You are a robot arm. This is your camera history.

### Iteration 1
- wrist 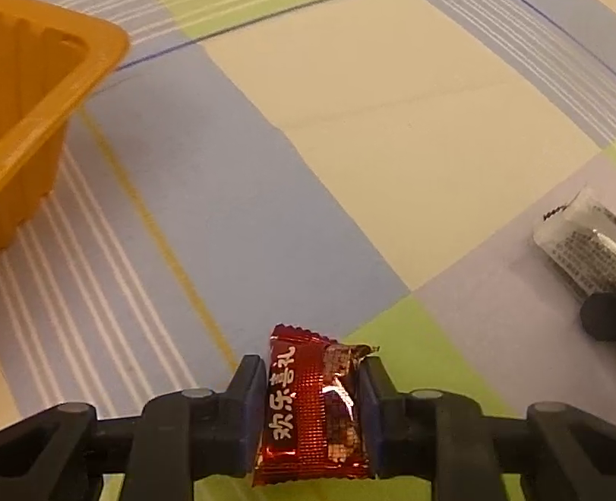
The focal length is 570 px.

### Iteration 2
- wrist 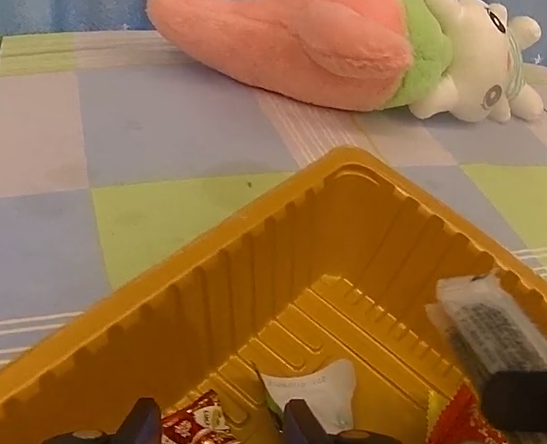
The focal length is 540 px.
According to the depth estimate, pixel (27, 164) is 34.3 centimetres from the camera.
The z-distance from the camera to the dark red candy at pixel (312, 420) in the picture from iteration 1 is 14.4 centimetres.
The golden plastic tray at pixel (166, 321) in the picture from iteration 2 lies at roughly 21.1 centimetres from the camera.
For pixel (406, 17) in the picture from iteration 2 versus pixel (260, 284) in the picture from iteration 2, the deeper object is pixel (406, 17) in the picture from iteration 2.
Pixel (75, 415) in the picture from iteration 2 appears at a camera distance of 18.6 centimetres.
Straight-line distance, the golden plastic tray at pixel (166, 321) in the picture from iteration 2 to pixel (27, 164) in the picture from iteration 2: 19.9 centimetres.
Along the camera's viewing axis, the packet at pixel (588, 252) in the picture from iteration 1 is 21.1 centimetres out.
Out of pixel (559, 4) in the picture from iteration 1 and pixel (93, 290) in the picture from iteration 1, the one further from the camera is pixel (559, 4) in the picture from iteration 1.
